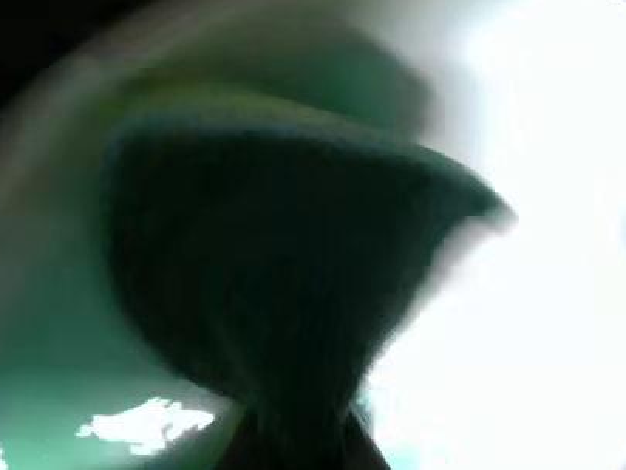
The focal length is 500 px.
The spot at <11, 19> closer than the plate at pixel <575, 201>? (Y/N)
Y.

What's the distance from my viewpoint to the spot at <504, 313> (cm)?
Around 12 cm.

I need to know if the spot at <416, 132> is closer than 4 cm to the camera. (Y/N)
N.

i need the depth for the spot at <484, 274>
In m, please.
Around 0.11 m.

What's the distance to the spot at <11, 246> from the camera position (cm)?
Around 8 cm.

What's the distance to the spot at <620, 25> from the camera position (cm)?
Around 11 cm.

